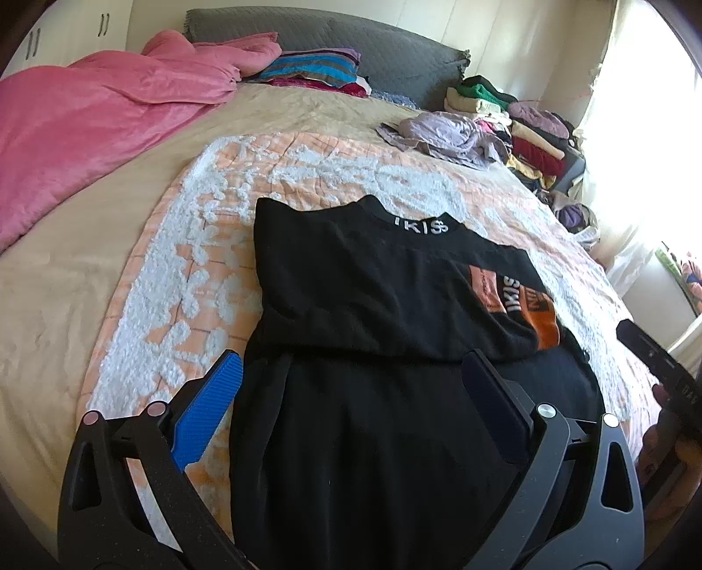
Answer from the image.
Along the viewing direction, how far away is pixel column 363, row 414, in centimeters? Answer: 16.0 centimeters
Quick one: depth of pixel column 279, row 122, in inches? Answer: 24.9 inches
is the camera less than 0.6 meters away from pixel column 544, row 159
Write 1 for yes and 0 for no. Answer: 0
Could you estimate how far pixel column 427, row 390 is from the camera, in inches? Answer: 7.4 inches
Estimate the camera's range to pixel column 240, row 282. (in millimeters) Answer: 231 millimeters
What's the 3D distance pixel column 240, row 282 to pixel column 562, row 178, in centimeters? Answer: 215.4 centimeters
